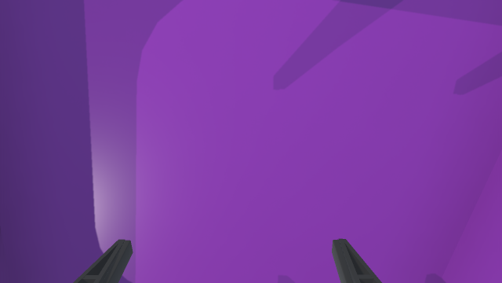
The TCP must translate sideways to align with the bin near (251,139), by 7 millimeters right.
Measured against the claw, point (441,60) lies right.
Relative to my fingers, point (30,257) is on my left.
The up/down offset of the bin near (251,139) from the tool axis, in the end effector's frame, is 20 millimeters up.
